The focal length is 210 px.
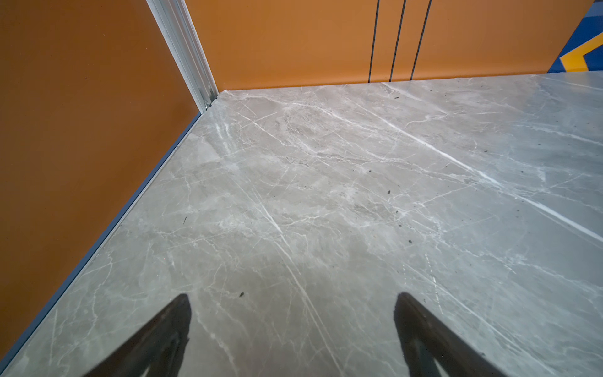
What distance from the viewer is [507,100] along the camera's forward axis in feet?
0.959

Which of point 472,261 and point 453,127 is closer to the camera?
point 472,261

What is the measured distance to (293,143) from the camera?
29.6cm

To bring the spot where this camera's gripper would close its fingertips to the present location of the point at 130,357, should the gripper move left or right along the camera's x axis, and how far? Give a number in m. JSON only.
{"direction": "left", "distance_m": 0.047}

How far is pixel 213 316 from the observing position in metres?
0.167

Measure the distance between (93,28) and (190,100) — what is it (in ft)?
0.571

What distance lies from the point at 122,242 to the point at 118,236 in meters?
0.013

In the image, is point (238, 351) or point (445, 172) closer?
point (238, 351)

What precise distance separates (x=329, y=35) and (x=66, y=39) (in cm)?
35.7

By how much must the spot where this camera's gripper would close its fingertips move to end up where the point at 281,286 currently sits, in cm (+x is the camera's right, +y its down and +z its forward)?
(-1.1, 2.7, 8.0)

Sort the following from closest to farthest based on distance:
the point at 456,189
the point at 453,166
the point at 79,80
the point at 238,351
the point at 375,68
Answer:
the point at 238,351
the point at 456,189
the point at 453,166
the point at 79,80
the point at 375,68

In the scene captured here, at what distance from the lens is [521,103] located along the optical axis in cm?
28.4

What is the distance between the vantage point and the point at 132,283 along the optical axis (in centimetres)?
19.4

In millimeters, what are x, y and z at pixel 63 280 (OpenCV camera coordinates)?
(-261, 100, 237)

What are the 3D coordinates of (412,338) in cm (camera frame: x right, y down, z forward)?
(4.6, 5.6, 8.3)

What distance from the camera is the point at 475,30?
329 mm

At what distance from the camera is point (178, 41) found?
0.390 m

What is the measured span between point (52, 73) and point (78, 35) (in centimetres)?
5.7

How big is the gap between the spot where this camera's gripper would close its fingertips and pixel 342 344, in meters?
0.079

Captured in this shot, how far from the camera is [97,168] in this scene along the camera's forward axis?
27.0cm

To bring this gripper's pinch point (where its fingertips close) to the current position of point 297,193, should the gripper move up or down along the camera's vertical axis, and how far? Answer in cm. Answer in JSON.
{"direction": "up", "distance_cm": 4.3}

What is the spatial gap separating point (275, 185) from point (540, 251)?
0.236m

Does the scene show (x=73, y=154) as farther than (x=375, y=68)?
No

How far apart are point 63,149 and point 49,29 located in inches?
4.67

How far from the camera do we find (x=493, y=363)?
12.8 centimetres

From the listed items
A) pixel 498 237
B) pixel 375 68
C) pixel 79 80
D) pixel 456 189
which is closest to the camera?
pixel 498 237

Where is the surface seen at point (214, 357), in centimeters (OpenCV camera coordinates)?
(-5.7, 11.4, 15.0)
